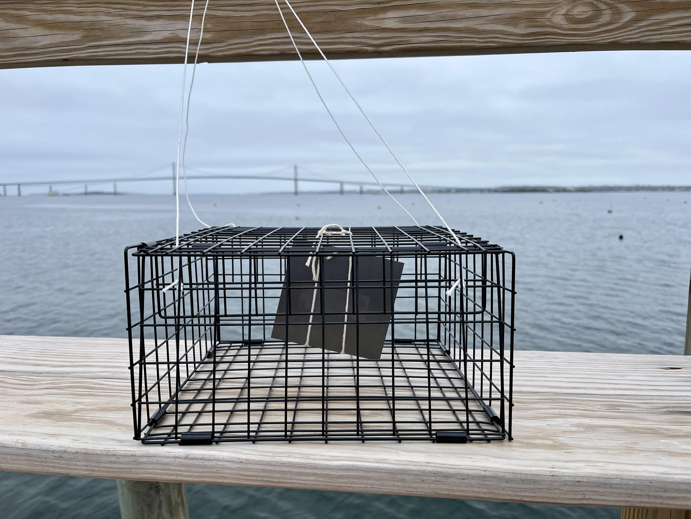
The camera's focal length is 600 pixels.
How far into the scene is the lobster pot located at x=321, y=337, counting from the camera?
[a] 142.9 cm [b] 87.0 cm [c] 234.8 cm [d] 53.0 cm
[d]
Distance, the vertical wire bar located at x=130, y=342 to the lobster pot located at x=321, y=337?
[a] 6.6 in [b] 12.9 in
[a]
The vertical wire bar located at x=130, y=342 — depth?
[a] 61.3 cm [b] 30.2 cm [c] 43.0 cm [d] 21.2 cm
[c]
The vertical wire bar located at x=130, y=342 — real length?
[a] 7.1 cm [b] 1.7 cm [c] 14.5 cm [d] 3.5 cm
[c]
